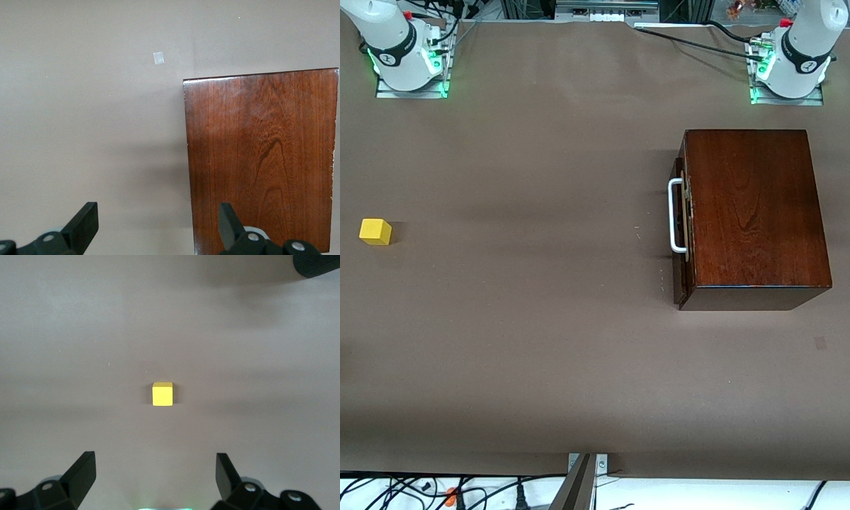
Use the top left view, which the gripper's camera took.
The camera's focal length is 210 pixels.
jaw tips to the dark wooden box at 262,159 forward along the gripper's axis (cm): 20.2
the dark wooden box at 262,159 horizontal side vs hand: right
